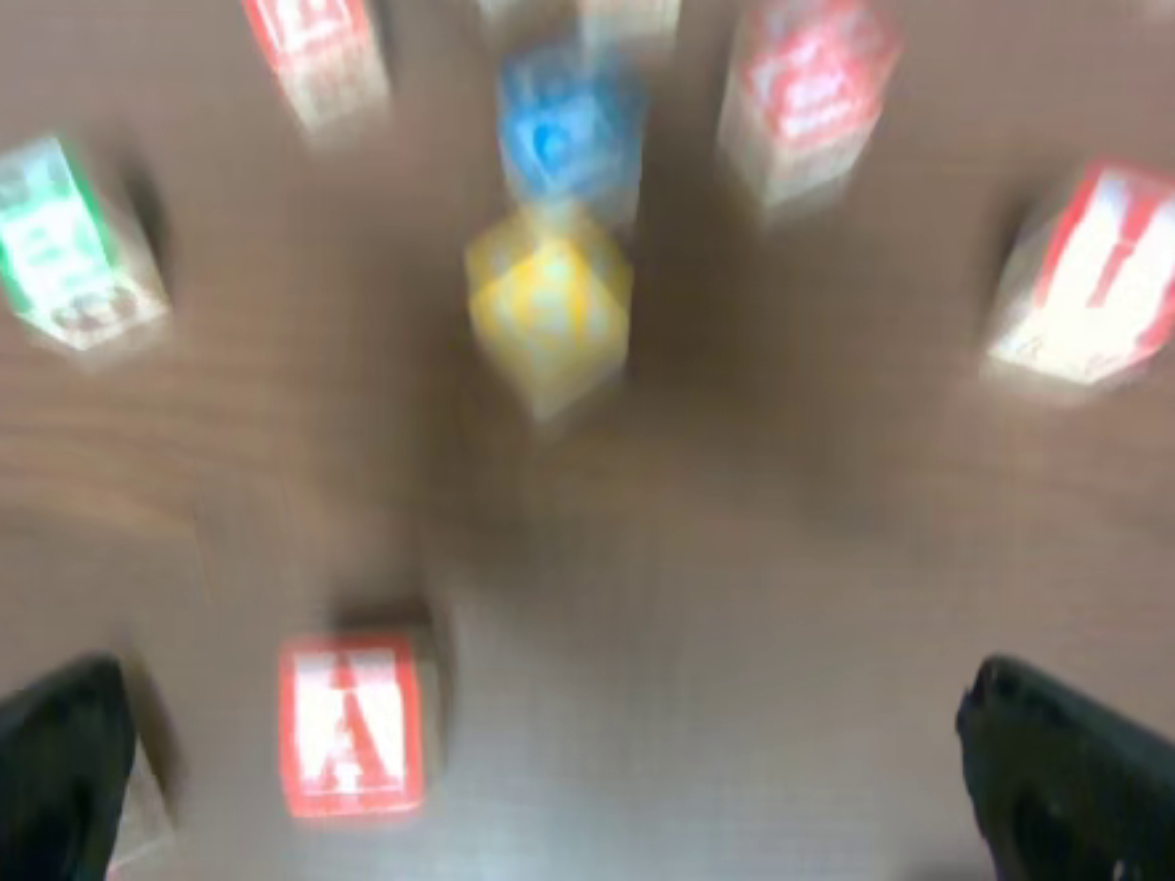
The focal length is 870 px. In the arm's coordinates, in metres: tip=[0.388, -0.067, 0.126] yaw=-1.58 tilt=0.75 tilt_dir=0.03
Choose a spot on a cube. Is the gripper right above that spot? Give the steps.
Cube: pixel (1102, 271)
Spot straight below the gripper: (551, 686)
Error right in the image ~ 0.136 m
Error up in the image ~ 0.098 m
Image right, in the arm's axes = (cos(yaw), sin(yaw)) = (cos(-1.58), sin(-1.58)) = (-0.009, -1.000)
Image up, in the arm's axes = (-sin(yaw), cos(yaw)) = (1.000, -0.009)
Move = error right * image right + error up * image up = 0.136 * (-0.009, -1.000) + 0.098 * (1.000, -0.009) = (0.097, -0.137) m
Goal = tip + move = (0.388, -0.067) + (0.097, -0.137) = (0.485, -0.204) m
Length of the move = sqrt(0.097**2 + (-0.137)**2) = 0.168 m
Lined up (within 0.02 m)? 0.168 >= 0.02, so no
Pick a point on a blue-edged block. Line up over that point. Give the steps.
Blue-edged block: pixel (571, 99)
Spot straight below the gripper: (551, 686)
Error right in the image ~ 0.006 m
Error up in the image ~ 0.150 m
Image right, in the arm's axes = (cos(yaw), sin(yaw)) = (cos(-1.58), sin(-1.58)) = (-0.009, -1.000)
Image up, in the arm's axes = (-sin(yaw), cos(yaw)) = (1.000, -0.009)
Move = error right * image right + error up * image up = 0.006 * (-0.009, -1.000) + 0.150 * (1.000, -0.009) = (0.150, -0.007) m
Goal = tip + move = (0.388, -0.067) + (0.150, -0.007) = (0.538, -0.074) m
Length of the move = sqrt(0.150**2 + (-0.007)**2) = 0.150 m
Lined up before moving (within 0.02 m)? 0.150 >= 0.02, so no
